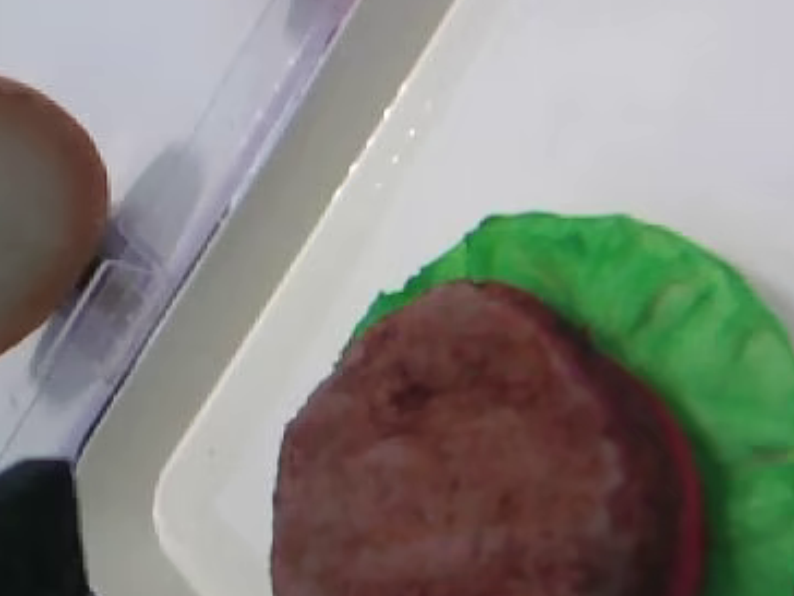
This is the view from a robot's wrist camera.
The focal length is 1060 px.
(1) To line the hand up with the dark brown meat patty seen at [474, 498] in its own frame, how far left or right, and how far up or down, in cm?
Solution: 0.6 centimetres to the right and 3.7 centimetres down
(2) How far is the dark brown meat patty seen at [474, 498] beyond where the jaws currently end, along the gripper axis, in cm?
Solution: 6.6 centimetres
